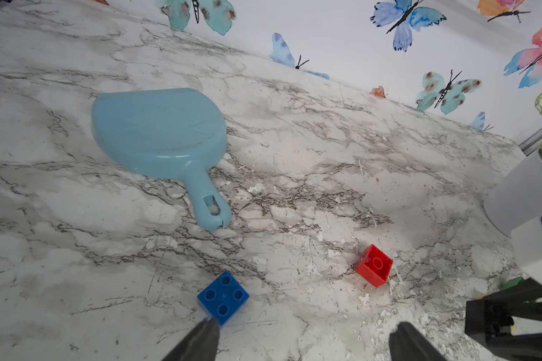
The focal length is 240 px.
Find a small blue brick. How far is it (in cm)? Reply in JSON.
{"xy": [223, 297], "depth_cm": 20.1}
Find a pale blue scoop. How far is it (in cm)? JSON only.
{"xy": [160, 131], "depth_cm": 26.0}
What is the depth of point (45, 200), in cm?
21.0
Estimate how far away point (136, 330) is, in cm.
18.6
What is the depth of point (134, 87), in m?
0.311
